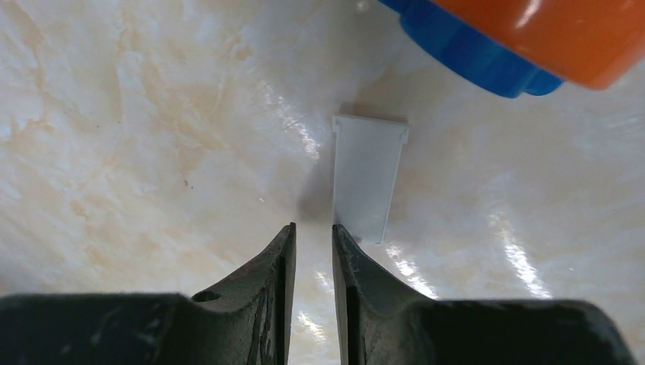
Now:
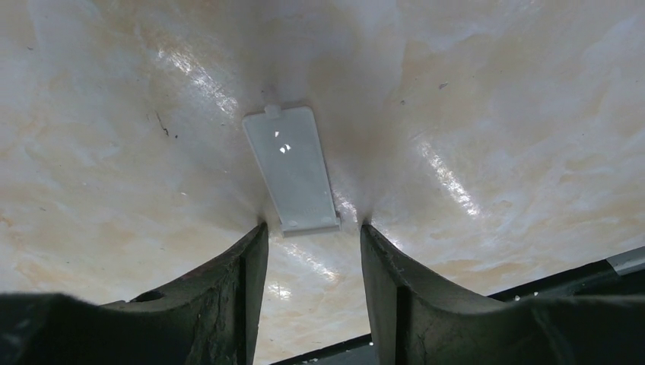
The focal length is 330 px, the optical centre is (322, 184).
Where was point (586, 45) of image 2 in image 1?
[479, 185]
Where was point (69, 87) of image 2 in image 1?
[135, 146]
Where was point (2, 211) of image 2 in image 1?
[85, 209]
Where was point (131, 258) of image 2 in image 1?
[155, 263]
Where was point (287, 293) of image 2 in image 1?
hidden
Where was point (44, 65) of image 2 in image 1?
[125, 131]
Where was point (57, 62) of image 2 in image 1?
[131, 131]
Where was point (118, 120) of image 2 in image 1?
[159, 170]
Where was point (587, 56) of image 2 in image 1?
[482, 193]
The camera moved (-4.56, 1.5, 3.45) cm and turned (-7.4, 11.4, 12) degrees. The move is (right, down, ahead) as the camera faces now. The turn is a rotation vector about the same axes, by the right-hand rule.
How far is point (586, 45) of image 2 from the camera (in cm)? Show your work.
In image 1: (479, 185)
Lens distortion: small
Corrected for the turn = (479, 185) rotated by (7.4, -11.4, -12) degrees = (399, 119)
Disparity in x = 399 - 586 = -187 px
Pixels from centre = 399 - 322 = 77 px
Depth = (focal length × move right - pixels from centre × move ahead) / disparity = (330 × (-4.56) - 77 × 3.45) / (-187) = (-1504.8 - 265.65) / (-187) = -1770.45 / (-187) = 9.5 cm
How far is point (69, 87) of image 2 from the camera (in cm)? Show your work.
In image 1: (135, 146)
Lens distortion: small
Corrected for the turn = (135, 146) rotated by (7.4, -11.4, -12) degrees = (22, 148)
Disparity in y = 148 - 87 = 61 px
Pixels from centre = 148 - 184 = -36 px
Depth = (focal length × move down - pixels from centre × move ahead) / disparity = (330 × 1.5 - (-36) × 3.45) / 61 = (495 - (-124.2)) / 61 = 619.2 / 61 = 10.2 cm
